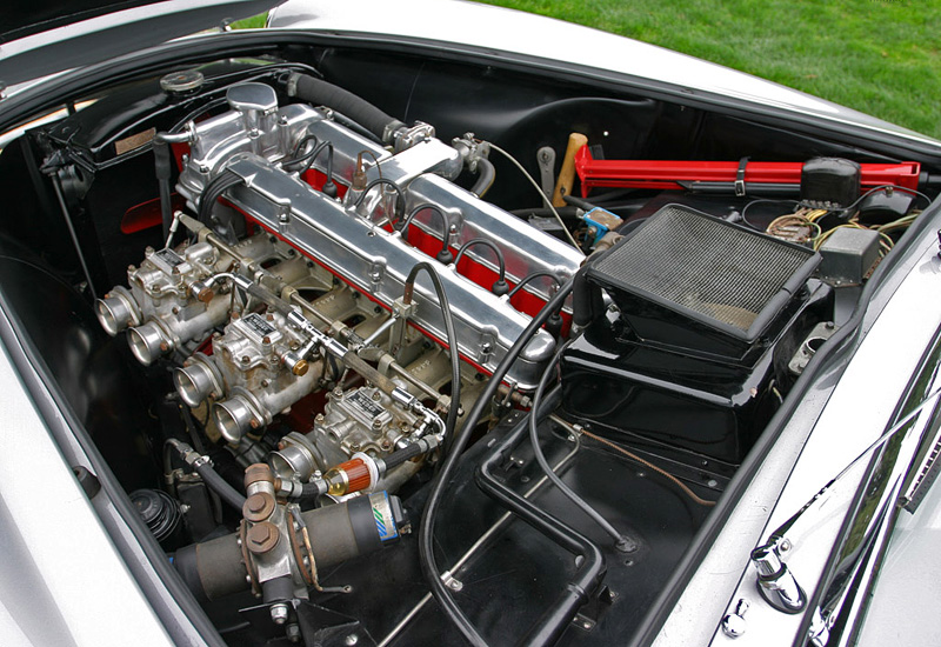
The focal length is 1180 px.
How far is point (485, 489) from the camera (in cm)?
146.8
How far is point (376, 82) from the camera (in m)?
2.317
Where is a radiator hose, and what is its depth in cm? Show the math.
Position in the image: (345, 105)
Edges: (288, 78), (399, 129)
Span in pixels = sqrt((399 - 288)^2 + (129 - 78)^2) = 122 px
Actual span ≈ 22.0 cm
Depth = focal length * actual span / span in pixels = 1180 * 22.0 / 122 = 212.8 cm
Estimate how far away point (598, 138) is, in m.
2.273
